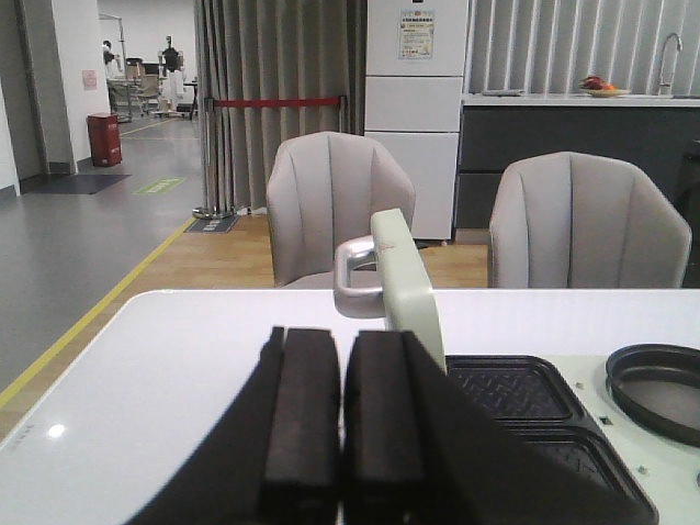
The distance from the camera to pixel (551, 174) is 56.1 in.
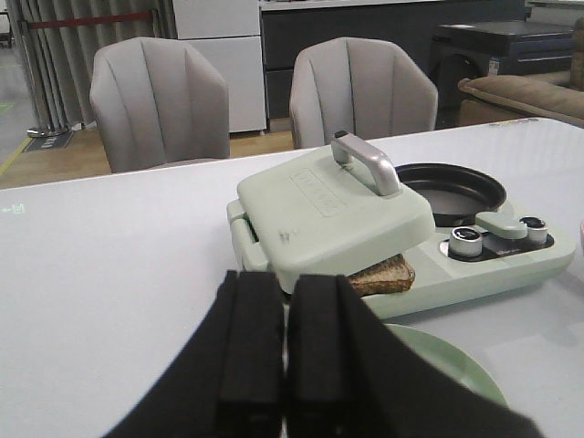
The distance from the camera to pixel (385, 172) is 17.8 in.
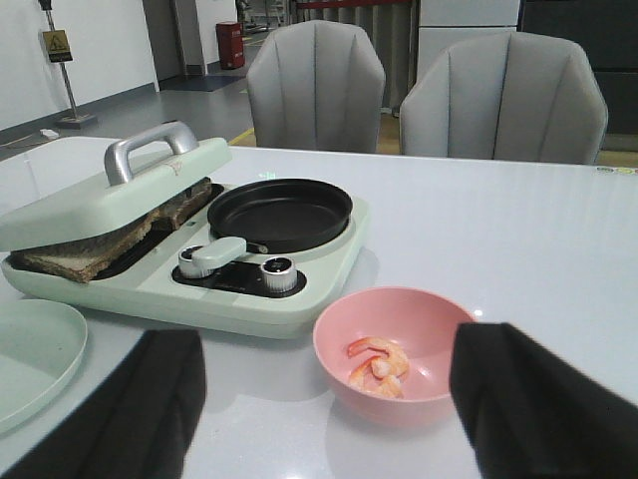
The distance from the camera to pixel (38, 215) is 18.4 in.
